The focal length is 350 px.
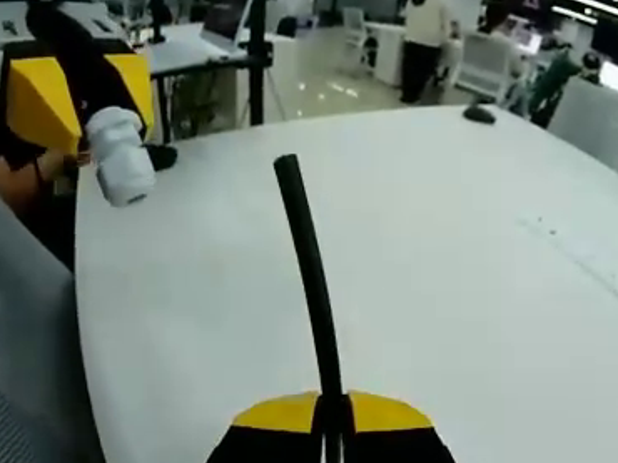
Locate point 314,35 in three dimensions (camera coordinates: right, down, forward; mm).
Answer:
(71, -2957, 4785)

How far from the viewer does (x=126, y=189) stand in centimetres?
10.3

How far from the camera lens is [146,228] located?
0.402 metres

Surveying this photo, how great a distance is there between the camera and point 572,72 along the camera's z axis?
1783mm

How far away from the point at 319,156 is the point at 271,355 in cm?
38.6

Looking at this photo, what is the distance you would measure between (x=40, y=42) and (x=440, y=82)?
4.113m

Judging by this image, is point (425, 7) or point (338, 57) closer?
point (425, 7)

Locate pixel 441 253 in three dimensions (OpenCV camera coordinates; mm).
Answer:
(158, 26, 400)

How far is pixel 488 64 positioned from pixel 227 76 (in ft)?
6.935

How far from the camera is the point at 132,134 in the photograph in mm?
106

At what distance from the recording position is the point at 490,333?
0.997ft

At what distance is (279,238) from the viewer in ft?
1.330

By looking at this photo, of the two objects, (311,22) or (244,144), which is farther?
(311,22)

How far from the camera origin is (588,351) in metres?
0.275

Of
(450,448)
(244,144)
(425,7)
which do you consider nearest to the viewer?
(450,448)

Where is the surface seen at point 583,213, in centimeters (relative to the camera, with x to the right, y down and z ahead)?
(50.7, -3.0, 51.0)

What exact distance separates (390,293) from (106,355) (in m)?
0.276

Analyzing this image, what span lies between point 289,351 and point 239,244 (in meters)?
0.149

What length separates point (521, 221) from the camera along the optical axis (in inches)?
18.48

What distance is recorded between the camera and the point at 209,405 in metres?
0.238

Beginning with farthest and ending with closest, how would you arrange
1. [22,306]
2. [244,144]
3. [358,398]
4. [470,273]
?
1. [244,144]
2. [470,273]
3. [22,306]
4. [358,398]

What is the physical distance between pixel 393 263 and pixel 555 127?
94.7 cm

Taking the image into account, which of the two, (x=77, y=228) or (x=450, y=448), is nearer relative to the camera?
(x=450, y=448)
